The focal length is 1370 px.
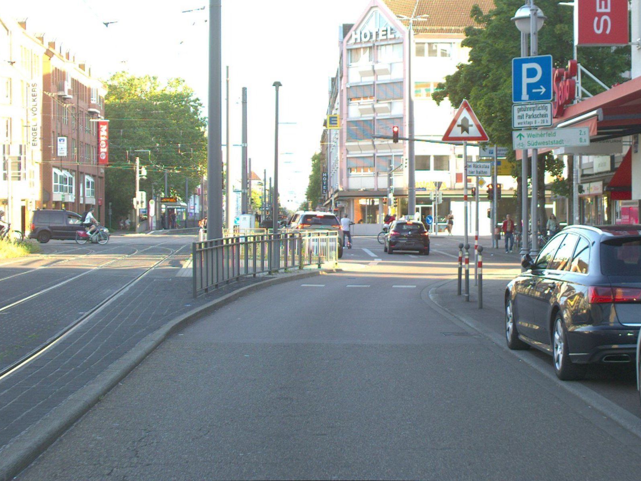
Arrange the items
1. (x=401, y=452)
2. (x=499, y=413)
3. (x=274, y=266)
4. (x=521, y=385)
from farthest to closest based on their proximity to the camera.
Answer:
(x=274, y=266) > (x=521, y=385) > (x=499, y=413) > (x=401, y=452)

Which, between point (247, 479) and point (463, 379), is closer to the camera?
point (247, 479)

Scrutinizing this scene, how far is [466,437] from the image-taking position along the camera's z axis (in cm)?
970

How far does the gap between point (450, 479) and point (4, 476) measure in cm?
260

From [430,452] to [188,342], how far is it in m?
7.64

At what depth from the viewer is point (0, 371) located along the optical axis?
1282cm

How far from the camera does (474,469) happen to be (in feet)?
27.9

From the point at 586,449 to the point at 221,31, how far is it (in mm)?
21946

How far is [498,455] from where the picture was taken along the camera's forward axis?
355 inches

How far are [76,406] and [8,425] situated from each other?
3.45 ft

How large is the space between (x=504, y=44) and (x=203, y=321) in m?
39.5

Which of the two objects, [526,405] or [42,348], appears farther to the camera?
[42,348]

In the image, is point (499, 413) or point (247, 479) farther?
point (499, 413)

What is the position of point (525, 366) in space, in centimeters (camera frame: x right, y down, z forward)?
(215, 131, 1437)

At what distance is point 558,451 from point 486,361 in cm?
574

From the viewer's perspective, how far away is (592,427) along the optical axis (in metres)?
10.3

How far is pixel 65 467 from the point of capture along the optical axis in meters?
8.43

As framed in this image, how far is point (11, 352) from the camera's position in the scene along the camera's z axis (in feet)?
47.9

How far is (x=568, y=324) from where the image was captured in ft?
42.5

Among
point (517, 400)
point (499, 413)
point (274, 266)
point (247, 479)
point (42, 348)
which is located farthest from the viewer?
point (274, 266)

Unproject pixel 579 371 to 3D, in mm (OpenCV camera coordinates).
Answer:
(2327, 1168, 12373)

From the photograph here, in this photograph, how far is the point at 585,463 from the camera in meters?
8.73

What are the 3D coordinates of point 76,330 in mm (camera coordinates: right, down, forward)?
(-3081, 1129, 17307)
